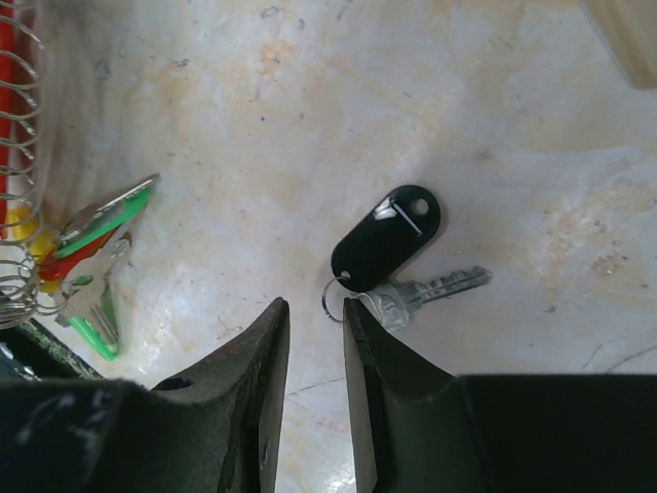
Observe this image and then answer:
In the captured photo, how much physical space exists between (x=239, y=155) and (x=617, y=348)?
0.505 feet

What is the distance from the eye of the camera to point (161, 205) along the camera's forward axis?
18.5 centimetres

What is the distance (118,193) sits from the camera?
0.630ft

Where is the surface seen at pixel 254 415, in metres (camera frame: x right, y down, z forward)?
(-0.014, 0.031, 0.074)

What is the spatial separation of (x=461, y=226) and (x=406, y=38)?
6.5 centimetres

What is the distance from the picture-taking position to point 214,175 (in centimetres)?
17.0

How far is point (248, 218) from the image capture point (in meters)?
0.170

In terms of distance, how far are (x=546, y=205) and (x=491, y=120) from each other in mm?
33

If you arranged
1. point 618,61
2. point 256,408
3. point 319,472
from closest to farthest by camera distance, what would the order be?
point 256,408 < point 618,61 < point 319,472

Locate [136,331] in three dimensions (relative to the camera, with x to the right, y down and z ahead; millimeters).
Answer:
(-104, 44, 217)

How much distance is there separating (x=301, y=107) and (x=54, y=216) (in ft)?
0.508

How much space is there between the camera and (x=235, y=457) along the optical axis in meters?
0.061

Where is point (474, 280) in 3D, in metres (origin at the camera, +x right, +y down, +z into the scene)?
(0.053, 0.011, 0.144)

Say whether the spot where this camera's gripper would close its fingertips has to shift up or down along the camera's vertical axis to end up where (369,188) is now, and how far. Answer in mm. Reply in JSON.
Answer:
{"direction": "up", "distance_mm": 43}

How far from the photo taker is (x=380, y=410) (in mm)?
65

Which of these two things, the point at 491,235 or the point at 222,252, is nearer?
the point at 491,235

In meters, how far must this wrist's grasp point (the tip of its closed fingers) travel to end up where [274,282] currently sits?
0.033

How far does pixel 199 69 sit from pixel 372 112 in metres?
0.073

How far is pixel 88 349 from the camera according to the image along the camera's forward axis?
236 millimetres

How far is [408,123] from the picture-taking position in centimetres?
13.7

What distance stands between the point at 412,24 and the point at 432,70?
0.016 meters

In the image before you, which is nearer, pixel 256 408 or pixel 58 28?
pixel 256 408

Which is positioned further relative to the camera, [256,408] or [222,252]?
[222,252]

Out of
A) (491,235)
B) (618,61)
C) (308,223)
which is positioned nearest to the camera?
(618,61)

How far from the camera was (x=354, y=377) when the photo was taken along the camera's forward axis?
0.102 meters

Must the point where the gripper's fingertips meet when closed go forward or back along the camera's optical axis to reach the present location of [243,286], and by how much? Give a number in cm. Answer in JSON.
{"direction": "forward", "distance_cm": 3.3}

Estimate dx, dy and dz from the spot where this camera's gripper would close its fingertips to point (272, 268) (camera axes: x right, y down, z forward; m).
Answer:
(-0.020, -0.012, 0.024)
